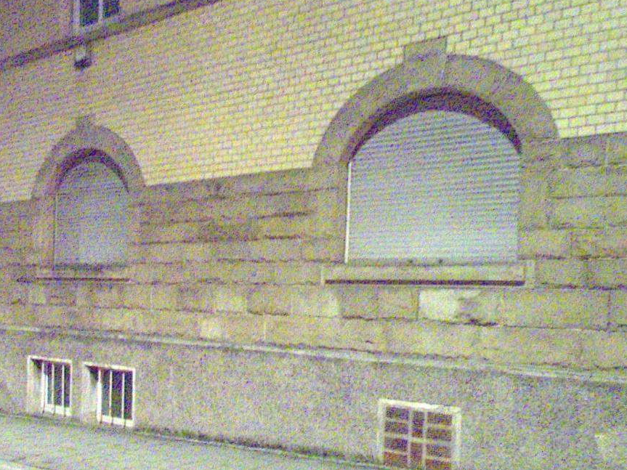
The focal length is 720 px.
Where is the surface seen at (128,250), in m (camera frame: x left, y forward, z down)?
(2.25, 8.64, 0.17)

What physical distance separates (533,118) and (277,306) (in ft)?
9.40

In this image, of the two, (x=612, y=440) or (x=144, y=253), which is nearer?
(x=612, y=440)

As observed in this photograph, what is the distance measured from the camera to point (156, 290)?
330 inches

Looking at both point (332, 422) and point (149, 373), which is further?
point (149, 373)

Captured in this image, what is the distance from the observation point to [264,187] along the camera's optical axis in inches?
301

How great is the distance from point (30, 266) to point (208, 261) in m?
3.30

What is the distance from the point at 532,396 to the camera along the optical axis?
6.00 meters

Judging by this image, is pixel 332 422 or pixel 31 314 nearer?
pixel 332 422

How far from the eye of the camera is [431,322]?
661 centimetres

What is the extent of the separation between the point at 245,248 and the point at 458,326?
2401mm

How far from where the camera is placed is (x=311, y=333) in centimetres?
721

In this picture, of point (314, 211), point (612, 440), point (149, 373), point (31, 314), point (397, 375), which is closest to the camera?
point (612, 440)

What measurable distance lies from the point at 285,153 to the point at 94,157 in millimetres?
3221

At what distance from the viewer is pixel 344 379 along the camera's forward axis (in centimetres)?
687

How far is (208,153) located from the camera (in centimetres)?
811

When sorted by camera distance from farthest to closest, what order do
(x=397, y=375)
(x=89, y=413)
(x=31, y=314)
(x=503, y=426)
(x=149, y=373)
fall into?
(x=31, y=314), (x=89, y=413), (x=149, y=373), (x=397, y=375), (x=503, y=426)

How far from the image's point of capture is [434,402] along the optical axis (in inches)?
253

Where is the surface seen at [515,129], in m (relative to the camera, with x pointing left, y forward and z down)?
(-1.67, 6.61, -0.85)

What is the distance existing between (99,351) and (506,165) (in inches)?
204

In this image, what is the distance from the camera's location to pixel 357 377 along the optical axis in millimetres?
6800

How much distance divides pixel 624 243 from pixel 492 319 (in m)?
1.10

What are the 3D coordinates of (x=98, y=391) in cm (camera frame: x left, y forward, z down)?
(278, 901, 197)
